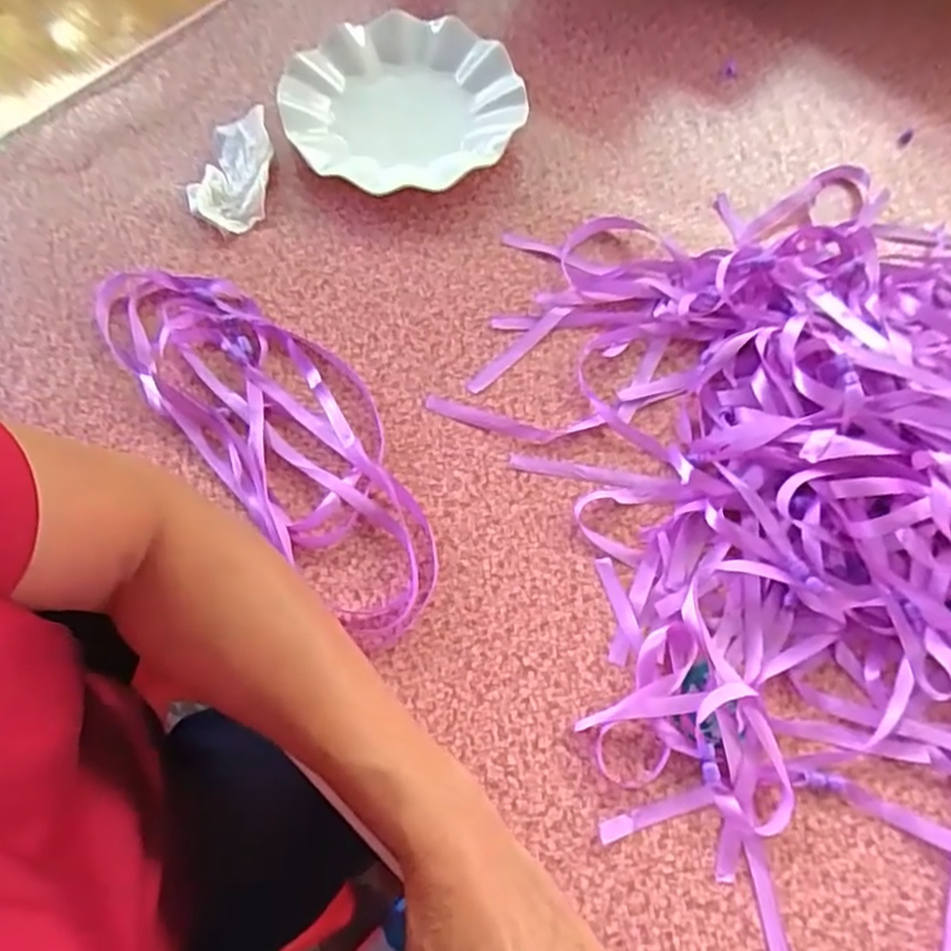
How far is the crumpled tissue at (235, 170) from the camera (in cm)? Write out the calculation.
Opposite edges: (256, 104), (239, 235)
Actual size ≈ 10.1 cm
Apparent size = sqrt((256 - 239)^2 + (235 - 104)^2) = 132 px
Focal length ≈ 710 px
Distance from the camera = focal length * actual size / apparent size = 710 * 10.1 / 132 = 54.3 cm
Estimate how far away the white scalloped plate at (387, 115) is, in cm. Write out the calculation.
Opposite edges: (277, 102), (529, 104)
Actual size ≈ 20.3 cm
Apparent size = sqrt((529 - 277)^2 + (104 - 102)^2) = 252 px
Distance from the camera = focal length * actual size / apparent size = 710 * 20.3 / 252 = 57.2 cm
